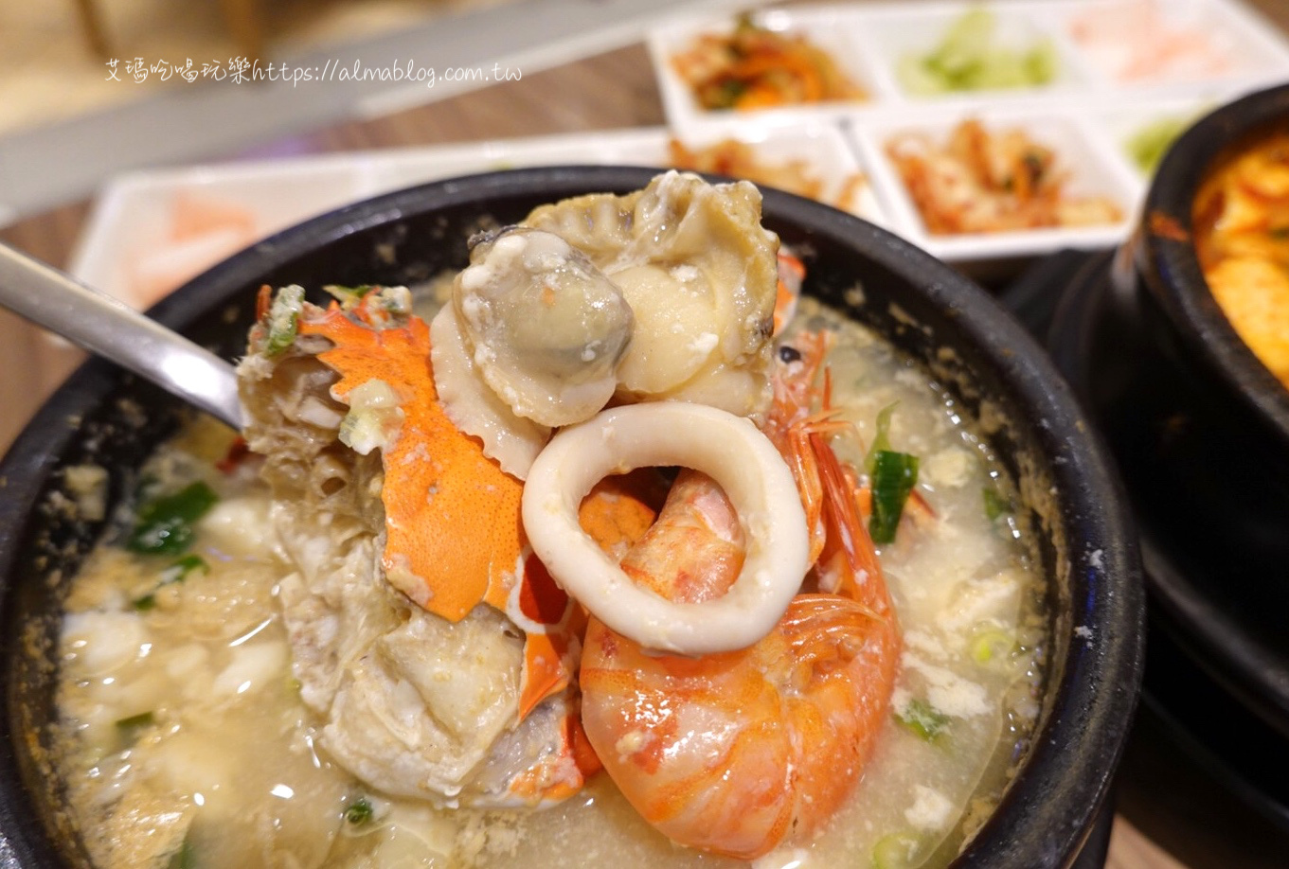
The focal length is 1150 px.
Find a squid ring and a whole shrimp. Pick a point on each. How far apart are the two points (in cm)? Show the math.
Squid ring: at (667, 448), depth ≈ 17.9 cm
Whole shrimp: at (763, 694), depth ≈ 17.2 cm
Difference in the image plane ≈ 3.9 cm
Depth difference = 17.9 - 17.2 = 0.7 cm
Total distance = √(difference in the image plane² + depth difference²) = √(3.9² + 0.7²) = 4.0 cm
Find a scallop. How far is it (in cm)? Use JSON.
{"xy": [684, 285], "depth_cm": 17.7}
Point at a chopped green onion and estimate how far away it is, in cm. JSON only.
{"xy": [889, 492], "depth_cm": 21.1}
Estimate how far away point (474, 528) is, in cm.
17.5
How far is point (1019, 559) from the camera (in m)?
0.211
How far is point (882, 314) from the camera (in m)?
0.235
